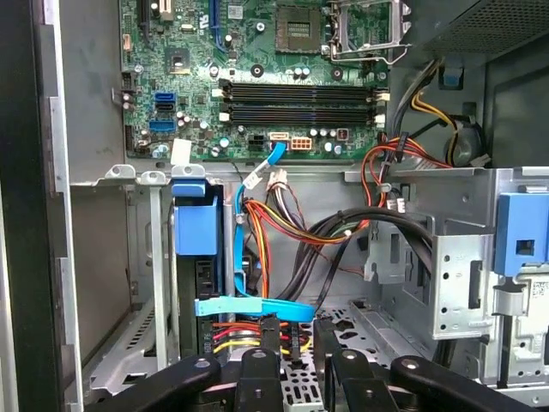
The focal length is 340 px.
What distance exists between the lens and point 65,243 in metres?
0.169

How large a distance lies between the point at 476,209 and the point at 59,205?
235 millimetres

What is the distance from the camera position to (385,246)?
0.301 meters

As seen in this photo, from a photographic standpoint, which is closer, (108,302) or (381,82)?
(108,302)

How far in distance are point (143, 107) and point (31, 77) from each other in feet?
0.534

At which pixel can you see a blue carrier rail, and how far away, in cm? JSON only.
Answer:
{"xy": [196, 227], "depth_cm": 18.3}

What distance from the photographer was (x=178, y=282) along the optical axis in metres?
0.189

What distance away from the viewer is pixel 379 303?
363 millimetres

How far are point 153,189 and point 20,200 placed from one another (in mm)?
60

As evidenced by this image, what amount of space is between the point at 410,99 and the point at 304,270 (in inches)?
7.49

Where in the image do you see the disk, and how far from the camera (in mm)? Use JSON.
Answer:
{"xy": [203, 287], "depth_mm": 190}

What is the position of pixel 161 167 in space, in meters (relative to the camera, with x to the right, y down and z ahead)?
(-0.106, -0.040, 0.319)

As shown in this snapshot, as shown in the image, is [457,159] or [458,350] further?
[457,159]

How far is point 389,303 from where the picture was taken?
338 mm

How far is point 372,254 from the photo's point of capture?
0.986ft

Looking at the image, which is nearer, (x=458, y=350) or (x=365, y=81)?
(x=458, y=350)

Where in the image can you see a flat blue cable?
[250,305]

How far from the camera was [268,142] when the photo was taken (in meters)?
0.324

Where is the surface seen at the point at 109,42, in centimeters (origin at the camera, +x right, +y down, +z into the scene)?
(-13.9, -14.2, 28.3)

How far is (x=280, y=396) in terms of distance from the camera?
8.6 cm
